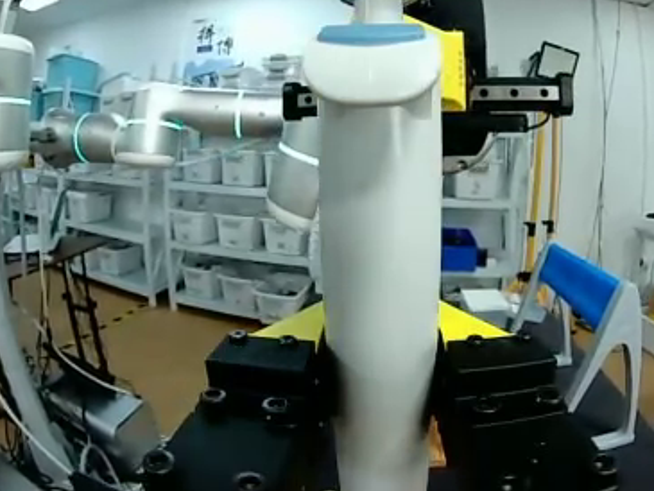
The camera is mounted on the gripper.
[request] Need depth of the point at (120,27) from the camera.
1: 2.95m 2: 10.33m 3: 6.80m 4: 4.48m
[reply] 1
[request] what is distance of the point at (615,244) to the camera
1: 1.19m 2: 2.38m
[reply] 2
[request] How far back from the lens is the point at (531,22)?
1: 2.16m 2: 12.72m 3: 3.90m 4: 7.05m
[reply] 1
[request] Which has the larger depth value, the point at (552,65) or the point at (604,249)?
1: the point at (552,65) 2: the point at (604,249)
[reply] 2
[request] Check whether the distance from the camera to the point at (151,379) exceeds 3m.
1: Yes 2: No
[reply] 2
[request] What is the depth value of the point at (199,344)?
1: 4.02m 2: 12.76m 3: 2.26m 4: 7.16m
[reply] 3
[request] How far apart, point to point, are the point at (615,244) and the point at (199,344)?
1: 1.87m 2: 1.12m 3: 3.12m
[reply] 3
